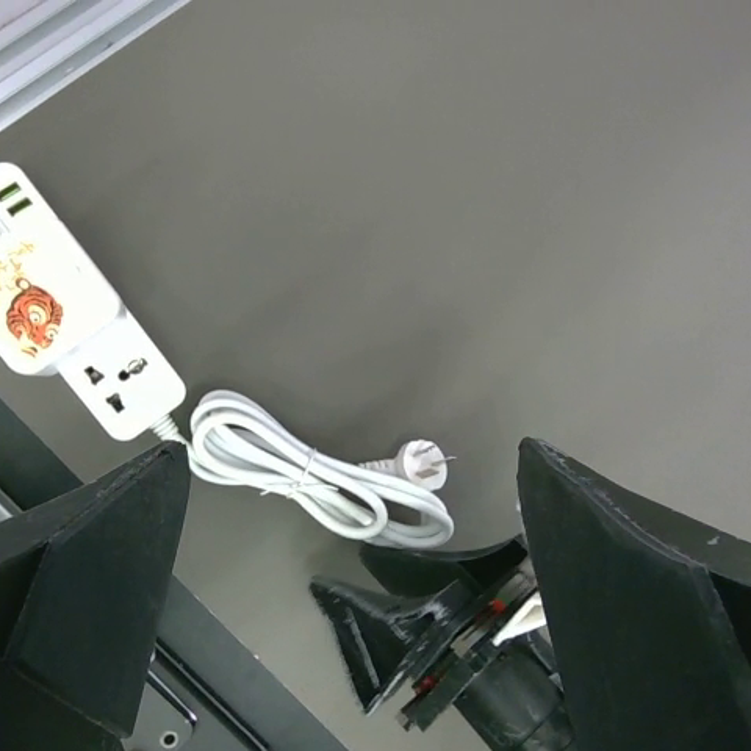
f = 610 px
what is distance of the white tiger-printed cube plug at pixel (32, 290) to the camera
I need it in centimeters. Answer: 27.1
Tell me whether the white tiger-printed cube plug at pixel (32, 290) is left or right of the end effector. Answer: left
